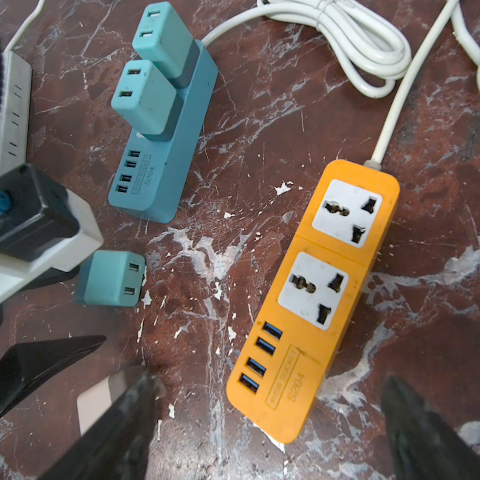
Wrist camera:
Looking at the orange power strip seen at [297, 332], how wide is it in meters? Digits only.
0.050
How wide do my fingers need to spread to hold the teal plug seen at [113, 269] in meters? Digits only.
0.051
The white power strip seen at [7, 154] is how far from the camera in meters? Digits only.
0.338
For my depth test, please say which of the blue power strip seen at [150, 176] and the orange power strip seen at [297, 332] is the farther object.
blue power strip
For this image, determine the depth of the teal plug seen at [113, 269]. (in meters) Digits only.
0.240
